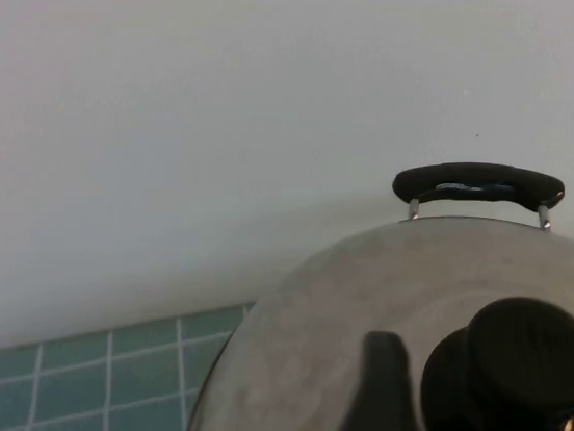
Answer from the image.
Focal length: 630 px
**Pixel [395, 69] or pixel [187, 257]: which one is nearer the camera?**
Pixel [395, 69].

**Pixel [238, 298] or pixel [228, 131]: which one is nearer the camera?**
Pixel [228, 131].

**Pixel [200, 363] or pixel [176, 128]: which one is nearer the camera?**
Pixel [176, 128].

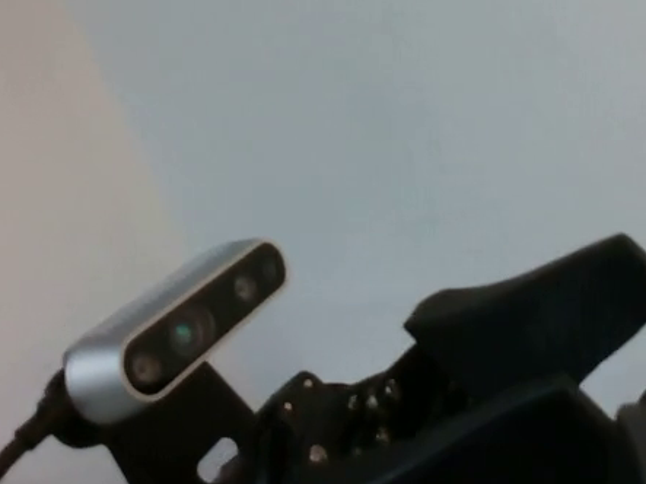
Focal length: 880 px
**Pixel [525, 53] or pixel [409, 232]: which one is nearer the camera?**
Pixel [525, 53].

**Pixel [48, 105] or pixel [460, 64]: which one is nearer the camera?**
Pixel [460, 64].

